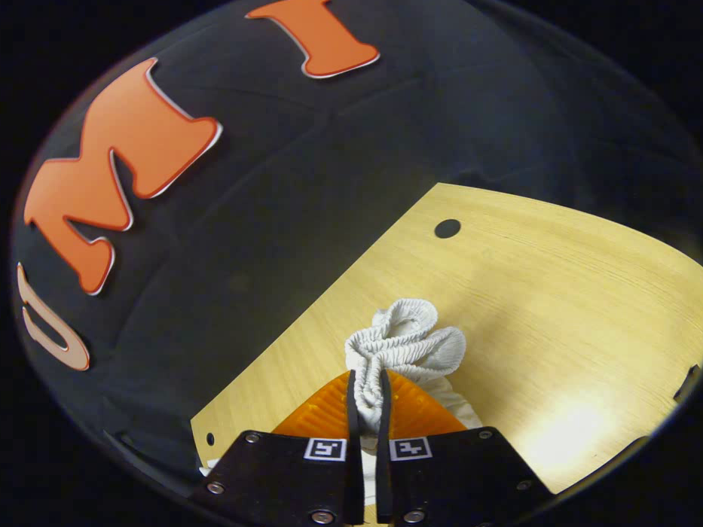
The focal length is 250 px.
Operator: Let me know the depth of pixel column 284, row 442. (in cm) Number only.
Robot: 6.1
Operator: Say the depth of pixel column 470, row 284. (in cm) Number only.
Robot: 25.2
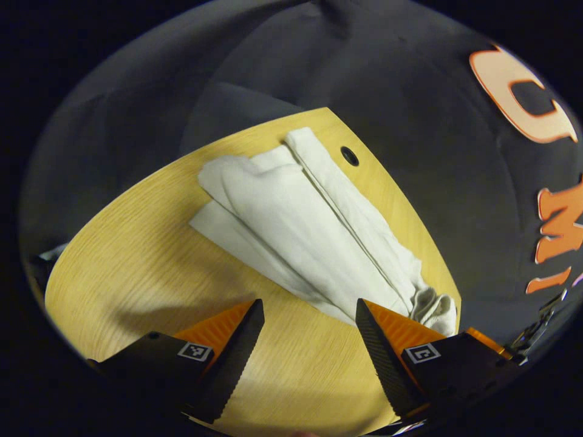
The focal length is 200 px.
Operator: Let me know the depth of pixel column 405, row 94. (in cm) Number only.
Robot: 33.4
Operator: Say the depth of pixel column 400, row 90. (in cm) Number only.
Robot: 33.1
